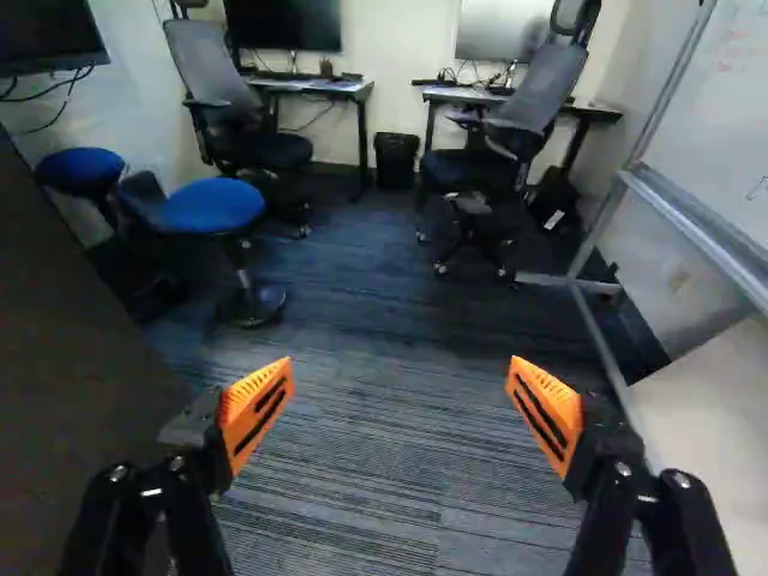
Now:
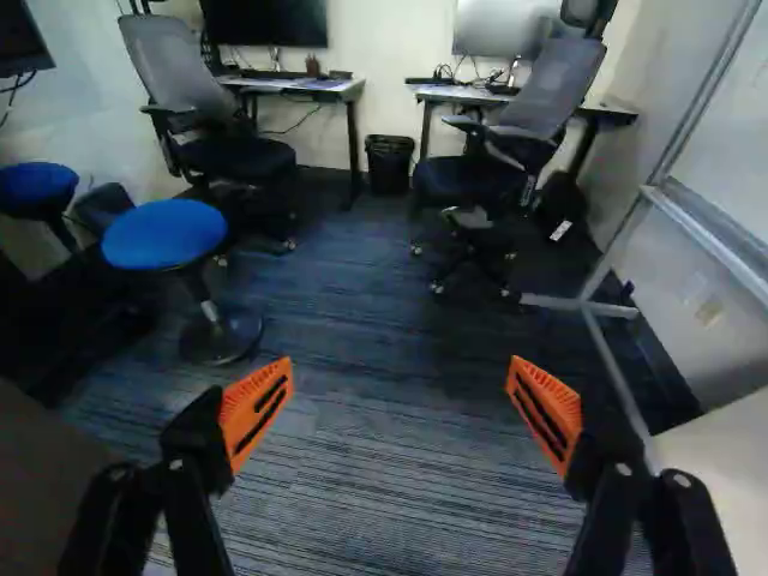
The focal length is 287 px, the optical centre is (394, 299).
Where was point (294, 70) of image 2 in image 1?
[309, 72]
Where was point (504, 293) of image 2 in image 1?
[501, 272]
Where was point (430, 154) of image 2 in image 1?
[434, 147]
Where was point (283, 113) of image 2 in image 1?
[299, 112]
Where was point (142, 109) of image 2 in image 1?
[184, 103]
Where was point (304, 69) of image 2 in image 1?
[318, 71]
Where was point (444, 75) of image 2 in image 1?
[447, 77]
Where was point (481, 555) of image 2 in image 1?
[480, 472]
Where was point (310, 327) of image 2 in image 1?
[327, 298]
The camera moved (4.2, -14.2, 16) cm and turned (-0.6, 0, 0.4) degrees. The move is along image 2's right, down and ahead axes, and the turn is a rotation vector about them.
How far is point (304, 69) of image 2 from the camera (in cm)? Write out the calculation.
Match in image 1: (318, 71)
Lens distortion: small
Without the rotation = (318, 71) rotated by (0.6, 0, -0.4) degrees = (316, 67)
Shift in x = 316 - 304 = 12 px
Pixels from centre = 316 - 394 = -78 px
Depth = (focal length × move right - pixels from centre × move ahead) / shift = (287 × 4.2 - (-78) × 16) / 12 = (1205.4 - (-1248)) / 12 = 2453.4 / 12 = 204.5 cm
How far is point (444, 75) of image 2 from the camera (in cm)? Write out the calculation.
Match in image 1: (447, 77)
Lens distortion: small
Without the rotation = (447, 77) rotated by (0.6, 0, -0.4) degrees = (446, 72)
Shift in y = 72 - 75 = -3 px, too small to triangulate
Depth ≈ 194.5 cm
